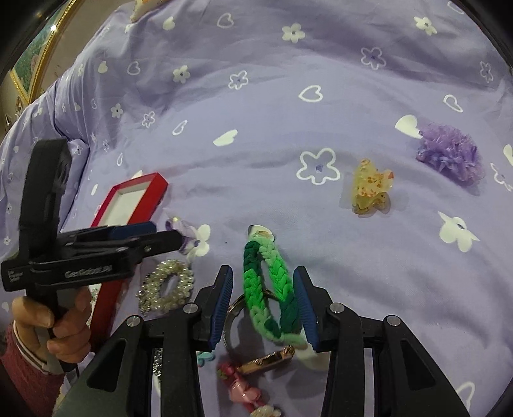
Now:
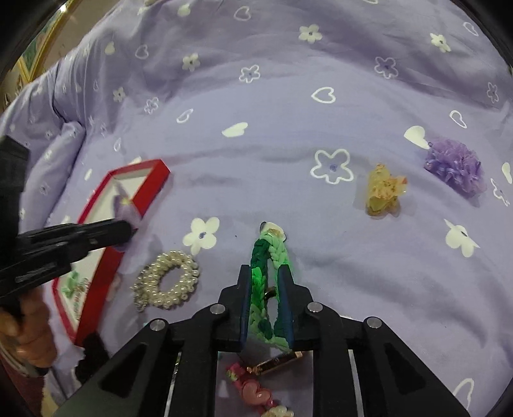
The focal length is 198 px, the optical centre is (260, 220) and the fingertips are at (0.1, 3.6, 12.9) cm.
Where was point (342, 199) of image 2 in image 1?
[328, 199]
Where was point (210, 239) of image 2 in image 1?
[204, 246]
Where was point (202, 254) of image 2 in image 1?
[197, 261]
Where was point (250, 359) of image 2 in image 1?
[240, 360]
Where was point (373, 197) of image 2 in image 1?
[358, 195]
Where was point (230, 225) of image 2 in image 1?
[221, 232]
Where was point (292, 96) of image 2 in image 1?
[280, 98]
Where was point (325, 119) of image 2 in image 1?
[313, 118]
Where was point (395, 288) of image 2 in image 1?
[386, 289]
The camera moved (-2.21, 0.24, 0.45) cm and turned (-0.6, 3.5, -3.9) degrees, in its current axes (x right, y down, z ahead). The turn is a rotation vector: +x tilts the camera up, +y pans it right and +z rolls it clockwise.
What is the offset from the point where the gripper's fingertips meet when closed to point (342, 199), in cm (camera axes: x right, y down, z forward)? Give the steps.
In image 1: (328, 199)
Lens distortion: too large to triangulate
Depth by eye: about 16.3 cm
Right of the camera: about 7.2 cm
Down from the camera: about -1.9 cm
From the fingertips = (right, down, depth) - fingertips = (7.2, -1.9, 16.3) - (0.1, 3.6, 12.9) = (7.1, -5.5, 3.4) cm
Is that point where the fingertips would close? no
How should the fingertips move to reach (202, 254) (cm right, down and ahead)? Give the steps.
In image 1: (197, 261)
Lens distortion: too large to triangulate
Depth by eye: about 17.3 cm
Right of the camera: about -5.3 cm
Down from the camera: about 3.1 cm
From the fingertips = (right, down, depth) - fingertips = (-5.3, 3.1, 17.3) - (0.1, 3.6, 12.9) = (-5.4, -0.5, 4.4) cm
Is that point where the fingertips would close? no
